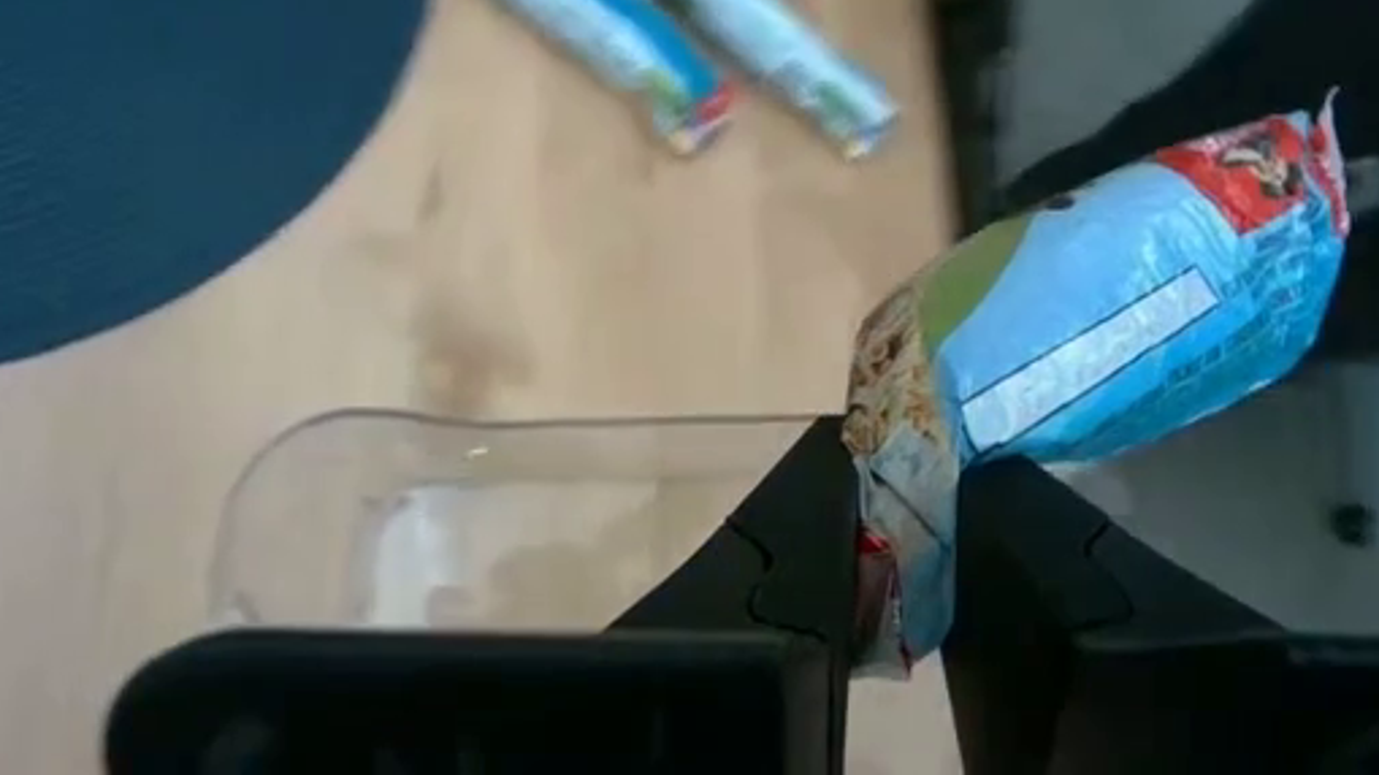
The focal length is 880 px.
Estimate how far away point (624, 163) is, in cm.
38.3
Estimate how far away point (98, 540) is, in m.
0.29
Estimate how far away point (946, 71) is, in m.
0.45
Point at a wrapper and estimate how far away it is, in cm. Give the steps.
Position in the image: (1120, 310)
Edges: (979, 233), (1144, 444)
Size in the image = √((1144 − 979)² + (444 − 233)²) = 268 px
Actual size ≈ 3.1 cm
Distance = focal length × actual size ÷ size in the image = 880 × 3.1 ÷ 268 = 10.2 cm
